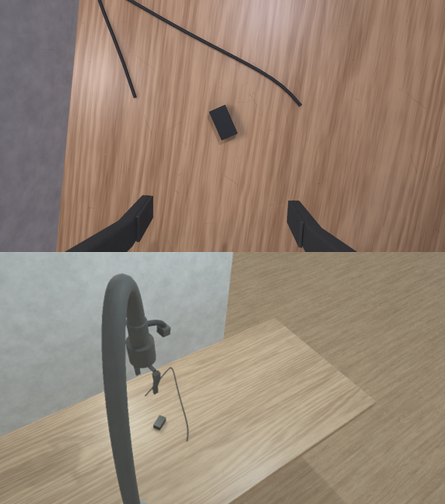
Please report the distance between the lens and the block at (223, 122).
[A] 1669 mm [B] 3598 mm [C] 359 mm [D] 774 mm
C
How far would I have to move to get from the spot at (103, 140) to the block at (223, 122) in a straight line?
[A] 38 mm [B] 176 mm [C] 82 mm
B
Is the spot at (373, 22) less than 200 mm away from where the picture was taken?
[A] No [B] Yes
A
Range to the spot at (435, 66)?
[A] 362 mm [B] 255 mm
A
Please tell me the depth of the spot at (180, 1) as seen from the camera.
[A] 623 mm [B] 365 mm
B
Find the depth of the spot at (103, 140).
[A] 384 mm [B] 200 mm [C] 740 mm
A
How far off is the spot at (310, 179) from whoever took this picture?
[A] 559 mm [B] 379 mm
B
